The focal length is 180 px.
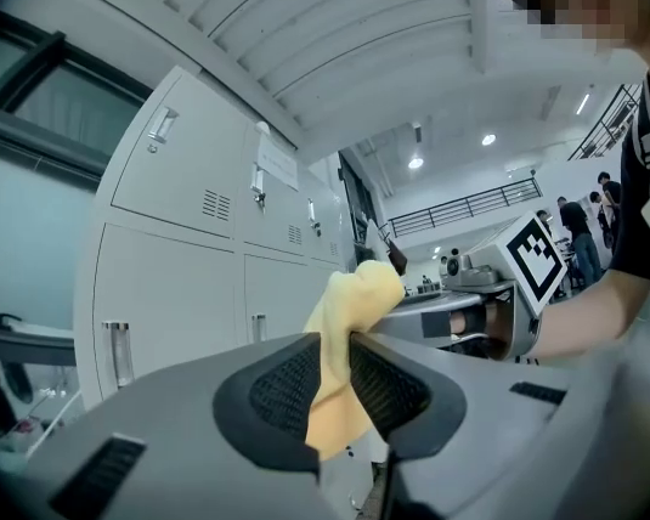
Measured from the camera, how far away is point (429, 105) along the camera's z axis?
107.7 cm

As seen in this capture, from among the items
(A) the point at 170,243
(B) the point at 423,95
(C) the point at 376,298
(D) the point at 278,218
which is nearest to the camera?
(C) the point at 376,298

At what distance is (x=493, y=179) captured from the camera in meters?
4.54

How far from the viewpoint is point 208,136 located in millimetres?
370

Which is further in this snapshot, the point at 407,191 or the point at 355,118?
the point at 407,191

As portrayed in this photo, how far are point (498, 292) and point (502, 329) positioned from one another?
0.096 ft

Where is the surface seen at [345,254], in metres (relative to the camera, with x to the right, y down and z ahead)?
(0.123, -0.032, 1.089)

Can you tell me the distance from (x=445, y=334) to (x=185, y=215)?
0.44 m

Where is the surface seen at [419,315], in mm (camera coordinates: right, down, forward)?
(69, 42, 123)

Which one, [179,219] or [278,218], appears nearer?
[179,219]

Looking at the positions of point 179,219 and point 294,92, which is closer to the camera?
point 179,219

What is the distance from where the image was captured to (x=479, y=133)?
3.68 meters

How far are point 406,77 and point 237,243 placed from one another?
1.81m

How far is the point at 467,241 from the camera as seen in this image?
5.43 meters

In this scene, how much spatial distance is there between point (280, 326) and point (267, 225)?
289mm

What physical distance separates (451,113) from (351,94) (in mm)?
4310

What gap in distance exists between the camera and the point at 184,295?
29.6 cm

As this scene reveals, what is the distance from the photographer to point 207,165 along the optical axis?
36.7cm

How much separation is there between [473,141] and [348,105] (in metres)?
5.67

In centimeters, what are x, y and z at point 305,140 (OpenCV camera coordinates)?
(-20.9, -118.4, 160.2)

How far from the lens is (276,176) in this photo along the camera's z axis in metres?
0.59

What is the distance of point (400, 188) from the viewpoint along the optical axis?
233.10 inches

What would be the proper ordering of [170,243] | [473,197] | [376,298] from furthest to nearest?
[473,197], [170,243], [376,298]
